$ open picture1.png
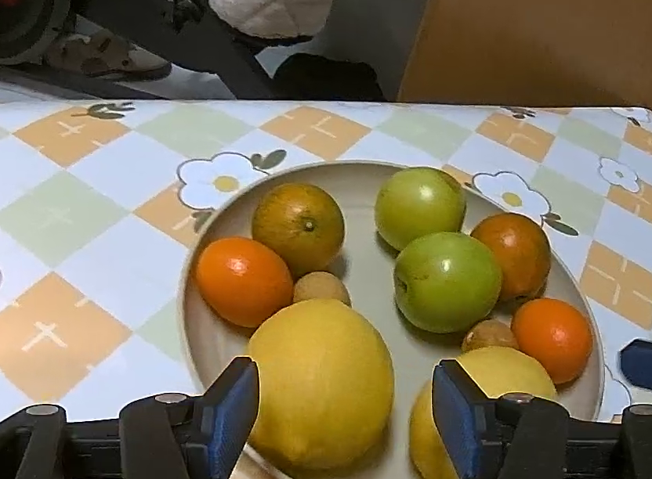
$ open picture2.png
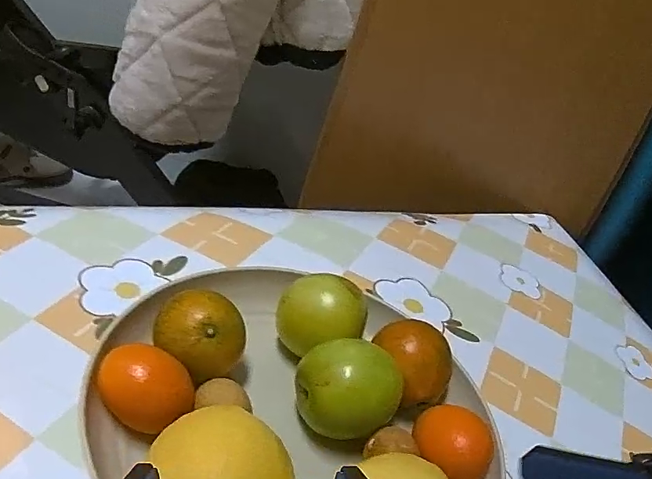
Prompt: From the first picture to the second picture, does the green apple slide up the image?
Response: no

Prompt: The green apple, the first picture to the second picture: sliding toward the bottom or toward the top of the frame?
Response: toward the bottom

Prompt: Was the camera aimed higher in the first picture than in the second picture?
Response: no

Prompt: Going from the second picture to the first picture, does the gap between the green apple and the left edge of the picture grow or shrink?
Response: grow

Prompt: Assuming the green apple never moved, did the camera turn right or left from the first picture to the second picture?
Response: right

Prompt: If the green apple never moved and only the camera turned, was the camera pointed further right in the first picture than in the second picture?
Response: no

